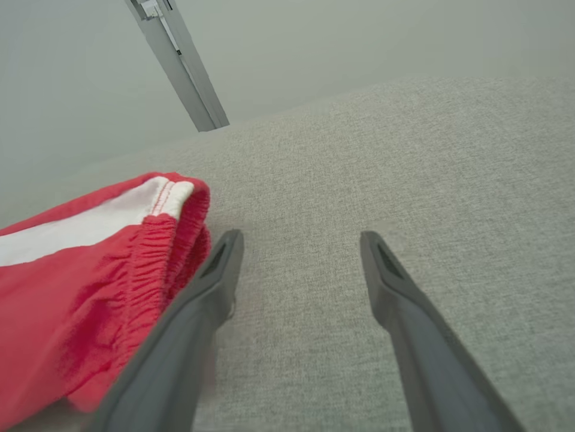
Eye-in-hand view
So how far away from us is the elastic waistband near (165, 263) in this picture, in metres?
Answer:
approx. 0.14 metres
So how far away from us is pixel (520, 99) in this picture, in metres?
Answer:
approx. 0.23 metres
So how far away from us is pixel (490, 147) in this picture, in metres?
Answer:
approx. 0.19 metres
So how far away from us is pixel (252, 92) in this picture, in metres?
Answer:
approx. 0.60 metres
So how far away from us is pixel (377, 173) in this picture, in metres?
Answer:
approx. 0.20 metres
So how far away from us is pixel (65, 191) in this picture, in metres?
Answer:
approx. 0.32 metres
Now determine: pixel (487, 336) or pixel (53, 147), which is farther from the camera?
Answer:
pixel (53, 147)
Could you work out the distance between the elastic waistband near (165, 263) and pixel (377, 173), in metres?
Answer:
approx. 0.15 metres
